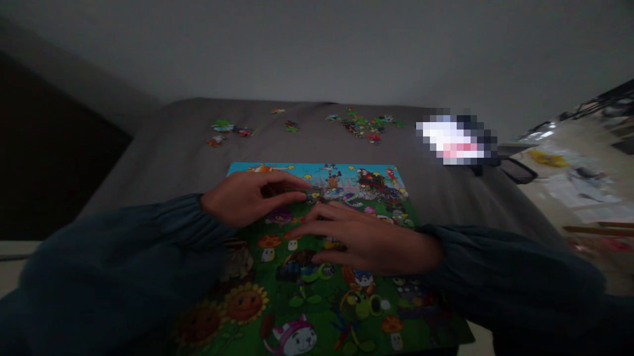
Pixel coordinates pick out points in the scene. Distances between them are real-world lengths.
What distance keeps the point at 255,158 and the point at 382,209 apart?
0.791 ft

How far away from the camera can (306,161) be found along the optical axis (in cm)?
29.1

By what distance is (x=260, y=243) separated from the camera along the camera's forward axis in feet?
0.660

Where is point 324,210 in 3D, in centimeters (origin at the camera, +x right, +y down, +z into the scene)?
(0.4, 4.9, 18.3)

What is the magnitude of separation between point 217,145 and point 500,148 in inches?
51.13

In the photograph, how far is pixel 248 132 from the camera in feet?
1.015

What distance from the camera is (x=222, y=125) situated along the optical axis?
0.312m

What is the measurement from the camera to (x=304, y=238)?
0.214m

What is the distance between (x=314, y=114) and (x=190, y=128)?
0.254m

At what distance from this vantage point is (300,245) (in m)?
0.206

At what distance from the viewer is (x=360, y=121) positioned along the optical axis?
0.377 m

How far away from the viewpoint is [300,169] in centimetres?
28.1

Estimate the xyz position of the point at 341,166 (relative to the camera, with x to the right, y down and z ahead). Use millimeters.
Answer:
(36, -31, 293)

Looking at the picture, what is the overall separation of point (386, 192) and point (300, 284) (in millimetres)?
207

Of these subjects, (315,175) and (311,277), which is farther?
(315,175)

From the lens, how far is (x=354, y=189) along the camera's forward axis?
266 millimetres

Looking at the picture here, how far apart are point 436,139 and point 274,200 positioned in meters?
0.366

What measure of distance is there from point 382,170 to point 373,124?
0.170m

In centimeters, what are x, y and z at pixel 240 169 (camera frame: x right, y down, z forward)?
(-13.7, -2.2, 26.6)

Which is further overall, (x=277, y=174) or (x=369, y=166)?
(x=369, y=166)
